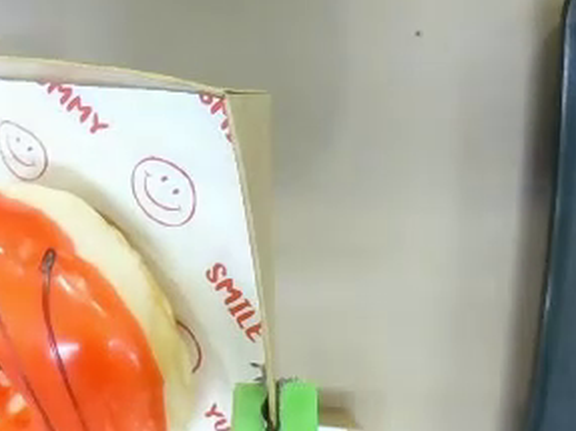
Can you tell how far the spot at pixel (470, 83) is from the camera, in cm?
It's roughly 32.3 cm from the lens.

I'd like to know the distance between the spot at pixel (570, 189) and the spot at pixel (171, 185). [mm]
approx 243 mm

